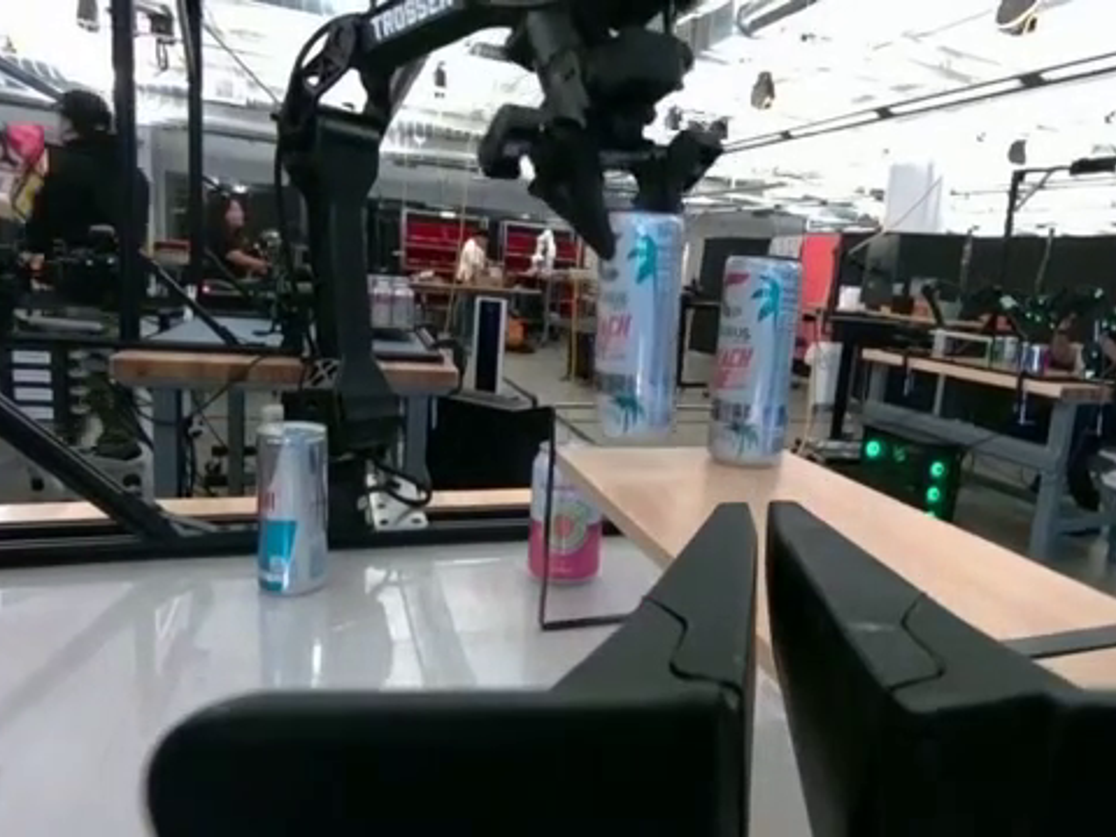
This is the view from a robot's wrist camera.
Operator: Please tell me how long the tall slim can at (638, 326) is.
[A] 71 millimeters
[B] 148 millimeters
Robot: B
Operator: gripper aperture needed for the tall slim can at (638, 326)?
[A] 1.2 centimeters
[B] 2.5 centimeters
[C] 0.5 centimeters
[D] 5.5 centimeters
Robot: D
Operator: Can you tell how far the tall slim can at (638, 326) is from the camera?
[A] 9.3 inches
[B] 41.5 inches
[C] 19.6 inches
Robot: C
